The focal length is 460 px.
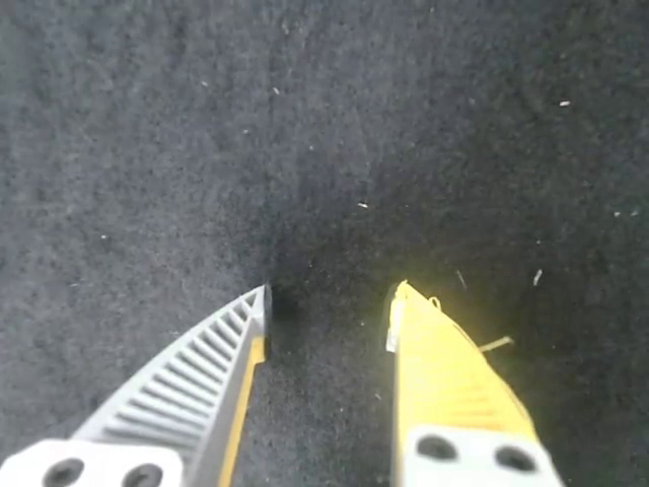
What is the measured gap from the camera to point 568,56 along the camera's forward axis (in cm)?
10.5

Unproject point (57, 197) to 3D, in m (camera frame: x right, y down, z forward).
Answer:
(-0.061, -0.009, 0.111)

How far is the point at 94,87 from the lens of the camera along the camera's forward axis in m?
0.104

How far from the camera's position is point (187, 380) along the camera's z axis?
8.9cm

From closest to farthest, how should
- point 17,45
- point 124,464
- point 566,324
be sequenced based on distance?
point 124,464, point 17,45, point 566,324

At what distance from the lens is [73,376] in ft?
0.413

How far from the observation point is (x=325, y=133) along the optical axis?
0.108 meters

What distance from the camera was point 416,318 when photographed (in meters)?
0.107

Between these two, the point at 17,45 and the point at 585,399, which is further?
the point at 585,399

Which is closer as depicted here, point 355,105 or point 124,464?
point 124,464

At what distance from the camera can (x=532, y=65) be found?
0.105 m

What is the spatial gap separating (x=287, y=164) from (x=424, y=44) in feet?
0.134

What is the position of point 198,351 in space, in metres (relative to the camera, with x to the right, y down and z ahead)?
(-0.024, 0.024, 0.098)

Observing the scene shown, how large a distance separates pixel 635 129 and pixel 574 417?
0.079m

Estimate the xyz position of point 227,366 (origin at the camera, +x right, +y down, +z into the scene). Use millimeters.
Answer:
(-17, 26, 94)

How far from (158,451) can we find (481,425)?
5.3 cm

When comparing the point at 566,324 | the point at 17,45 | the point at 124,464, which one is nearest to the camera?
the point at 124,464

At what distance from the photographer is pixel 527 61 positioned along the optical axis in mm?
105

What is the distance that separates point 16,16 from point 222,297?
0.256ft

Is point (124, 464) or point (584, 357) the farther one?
point (584, 357)

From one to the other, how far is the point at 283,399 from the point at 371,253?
48 millimetres

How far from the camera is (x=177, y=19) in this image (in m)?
0.100

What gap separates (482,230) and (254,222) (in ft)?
0.187
